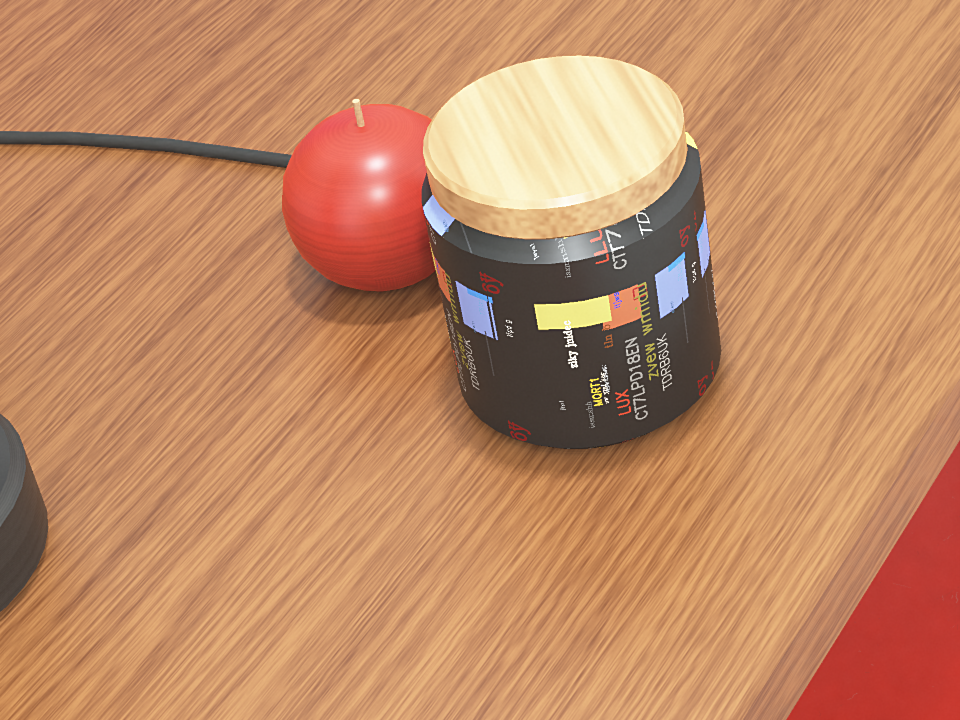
* **d(the spot at <636, 405>, the jar at <572, 251>):** 2.6 inches
* **nearest to cam (the spot at <636, 405>|the spot at <49, 129>):** the spot at <636, 405>
* **the jar at <572, 251> observed depth:** 27.7 inches
* **lens-to-spot at <256, 59> distance:** 38.5 inches
* **the spot at <518, 55> vs the spot at <678, 610> closest:** the spot at <678, 610>
* **depth reading for the spot at <650, 149>:** 27.9 inches
